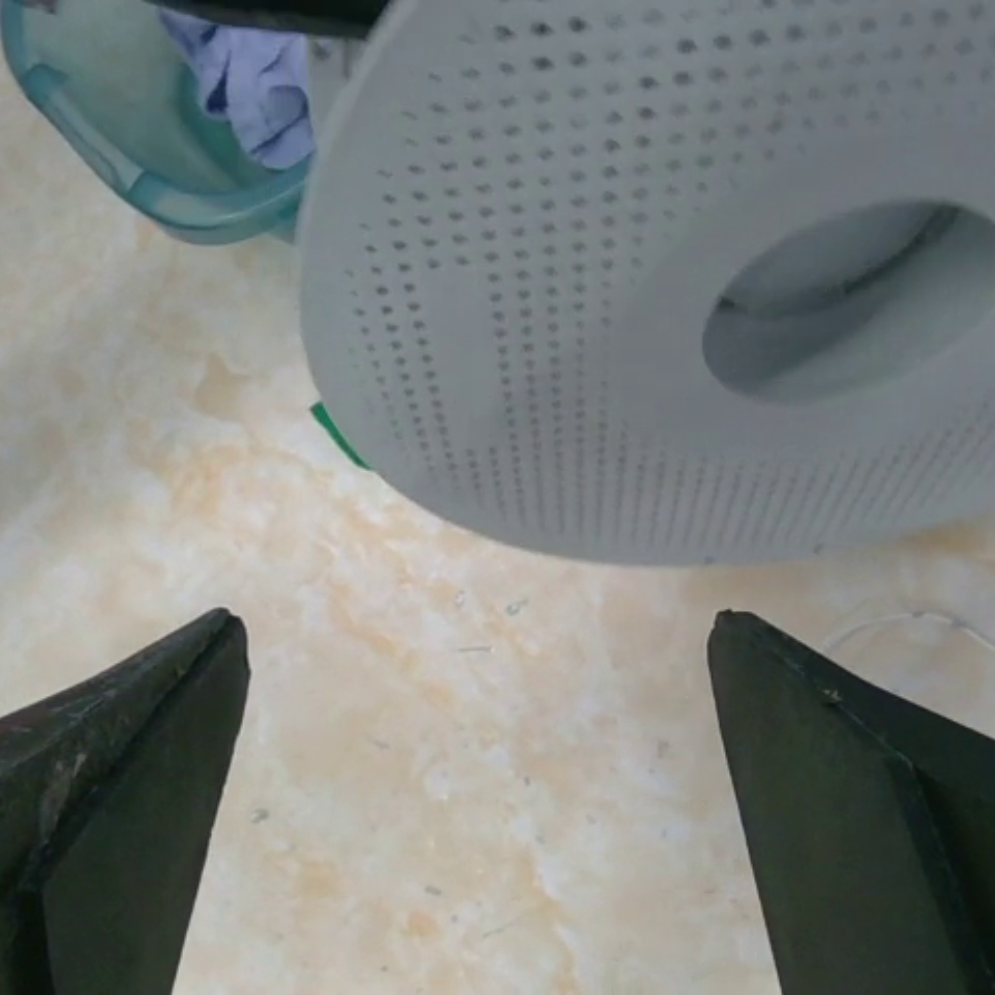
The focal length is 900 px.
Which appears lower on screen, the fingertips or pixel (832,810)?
pixel (832,810)
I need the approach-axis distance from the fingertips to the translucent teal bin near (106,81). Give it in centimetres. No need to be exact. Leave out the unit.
36
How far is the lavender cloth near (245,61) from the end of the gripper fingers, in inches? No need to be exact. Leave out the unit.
15
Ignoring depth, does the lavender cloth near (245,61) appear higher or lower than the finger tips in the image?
higher
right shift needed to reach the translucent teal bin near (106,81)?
no
